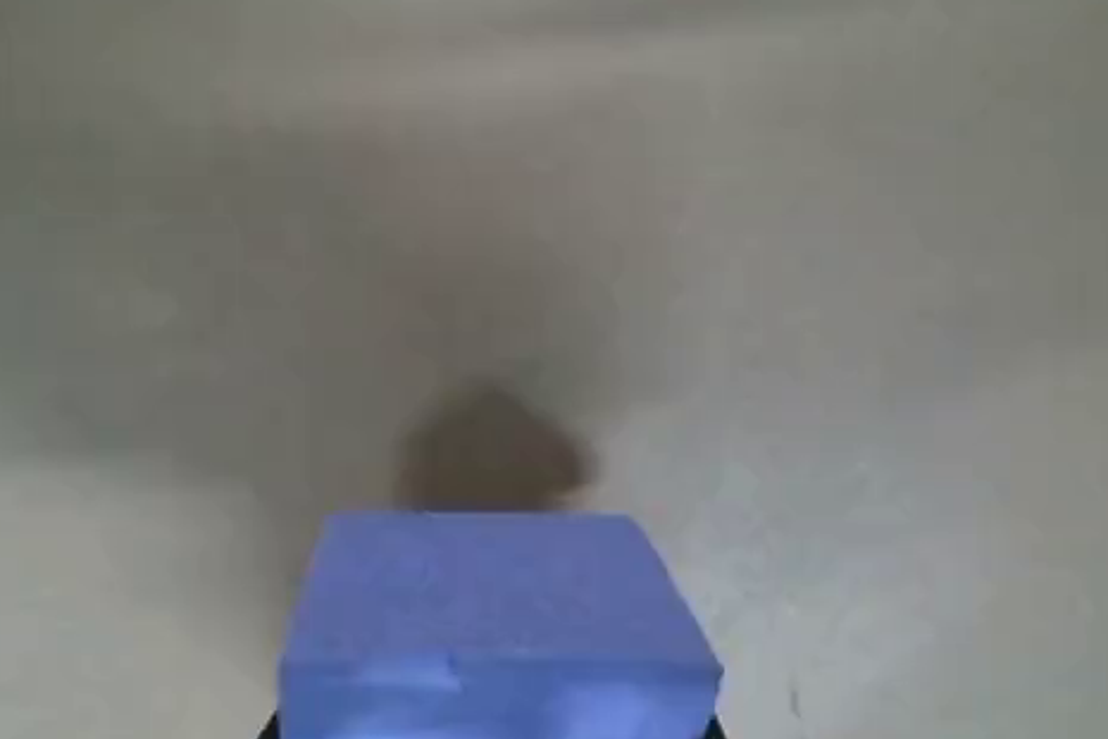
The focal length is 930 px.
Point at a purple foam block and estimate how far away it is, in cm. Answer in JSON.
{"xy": [496, 682], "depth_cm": 12.4}
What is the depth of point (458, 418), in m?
0.190
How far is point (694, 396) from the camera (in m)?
0.195
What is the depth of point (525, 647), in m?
0.127
